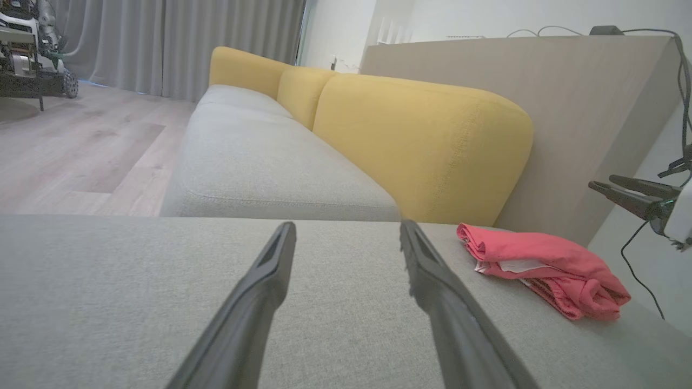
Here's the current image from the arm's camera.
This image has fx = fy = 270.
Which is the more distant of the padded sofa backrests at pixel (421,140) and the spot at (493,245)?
the padded sofa backrests at pixel (421,140)
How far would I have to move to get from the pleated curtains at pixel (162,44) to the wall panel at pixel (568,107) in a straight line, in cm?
366.1 centimetres
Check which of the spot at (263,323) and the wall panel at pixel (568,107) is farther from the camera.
the wall panel at pixel (568,107)
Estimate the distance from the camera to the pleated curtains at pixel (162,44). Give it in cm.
284.2 centimetres
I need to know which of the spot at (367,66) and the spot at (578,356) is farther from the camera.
the spot at (367,66)
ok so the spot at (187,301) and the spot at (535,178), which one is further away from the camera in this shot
the spot at (535,178)
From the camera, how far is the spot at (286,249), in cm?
9.3 centimetres
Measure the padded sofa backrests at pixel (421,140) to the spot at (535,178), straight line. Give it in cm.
34.0 centimetres
